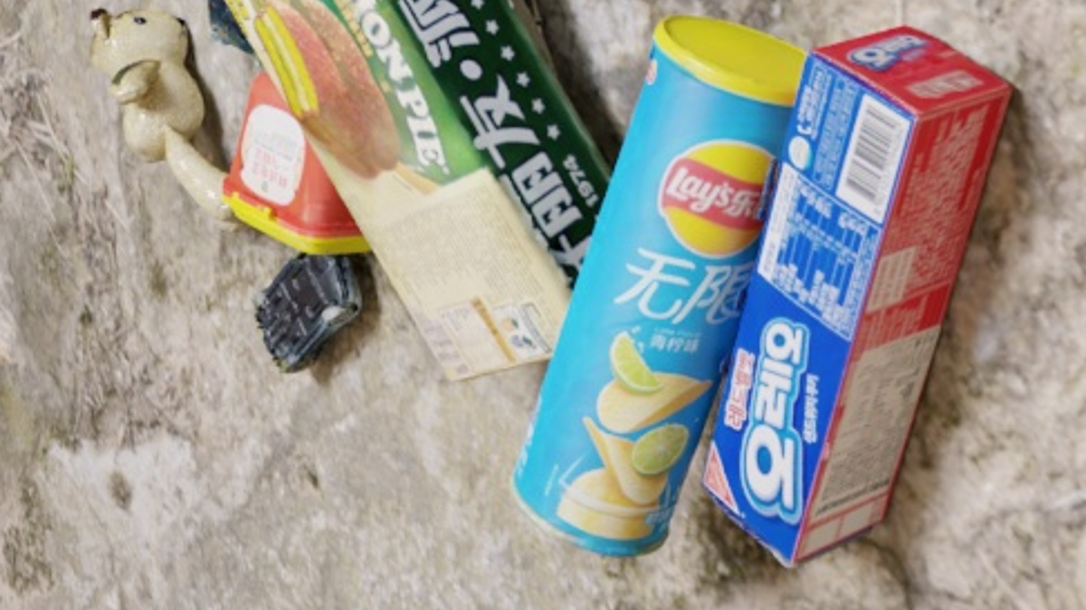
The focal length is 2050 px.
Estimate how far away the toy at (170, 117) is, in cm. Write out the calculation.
Opposite edges: (162, 10), (214, 220)
Actual size ≈ 12.6 cm
Apparent size = √((214 - 162)² + (220 - 10)²) = 216 px
Depth = focal length × actual size / apparent size = 2050 × 12.6 / 216 = 119.6 cm
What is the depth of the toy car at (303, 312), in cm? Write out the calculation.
Opposite edges: (304, 252), (304, 368)
Actual size ≈ 6.4 cm
Apparent size = 368 - 252 = 116 px
Depth = focal length × actual size / apparent size = 2050 × 6.4 / 116 = 113.1 cm
